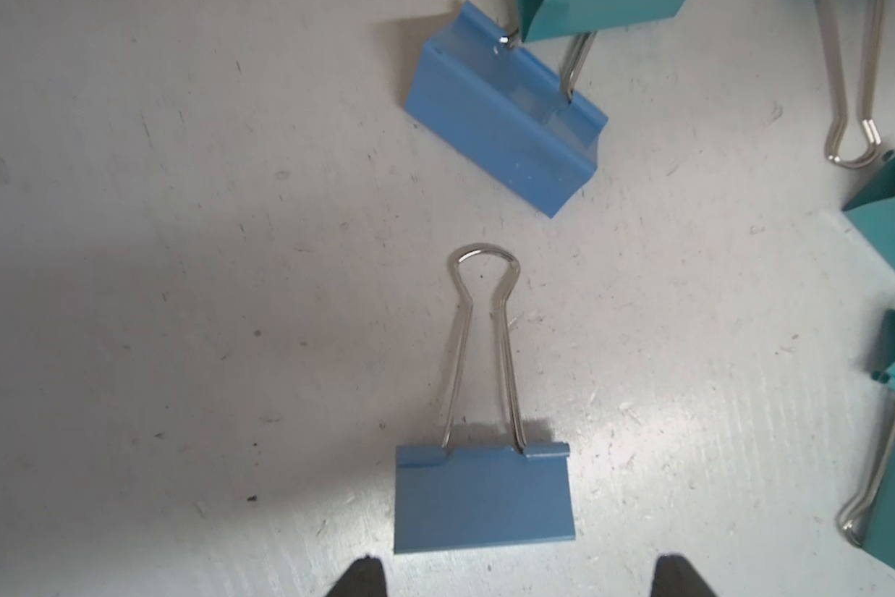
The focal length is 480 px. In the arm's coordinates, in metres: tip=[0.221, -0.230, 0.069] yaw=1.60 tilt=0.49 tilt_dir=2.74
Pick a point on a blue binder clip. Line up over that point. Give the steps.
Blue binder clip: pixel (476, 496)
Where the gripper would land: (460, 477)
Offset right in the picture ≈ 0.005 m
Offset up in the picture ≈ -0.004 m
Picture right, in the arm's axes = (cos(yaw), sin(yaw)) = (cos(1.60), sin(1.60)) = (-0.029, 1.000)
Picture up, in the arm's axes = (-sin(yaw), cos(yaw)) = (-1.000, -0.029)
Move = offset right × picture right + offset up × picture up = 0.005 × (-0.029, 1.000) + (-0.004) × (-1.000, -0.029) = (0.004, 0.005) m
Goal = tip + move = (0.221, -0.230) + (0.004, 0.005) = (0.225, -0.225) m
Distance to move = √(0.004² + 0.005²) = 0.006 m
Already lined up (within 0.02 m)? 0.006 < 0.02, so yes
